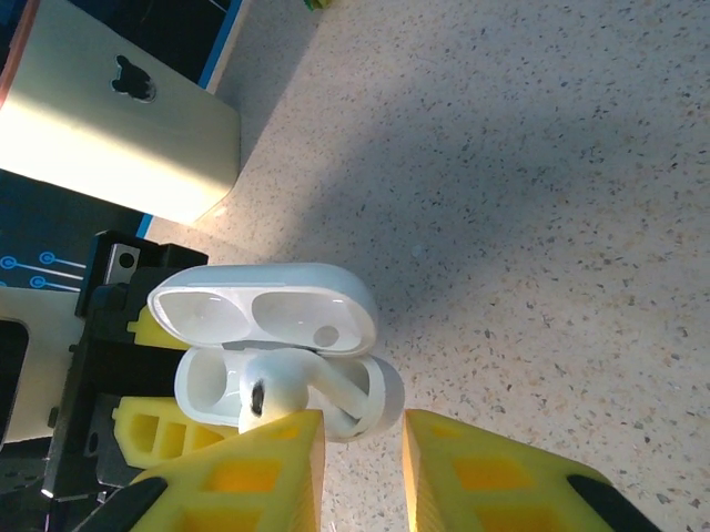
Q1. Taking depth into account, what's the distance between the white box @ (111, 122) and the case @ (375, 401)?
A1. 38.1 cm

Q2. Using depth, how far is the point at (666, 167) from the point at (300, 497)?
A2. 21.2 cm

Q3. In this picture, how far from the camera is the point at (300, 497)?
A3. 6.2 cm

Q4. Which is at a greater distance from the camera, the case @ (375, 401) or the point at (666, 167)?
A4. the point at (666, 167)

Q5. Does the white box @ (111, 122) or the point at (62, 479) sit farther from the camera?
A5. the white box @ (111, 122)

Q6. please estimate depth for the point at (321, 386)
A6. 9.8 cm

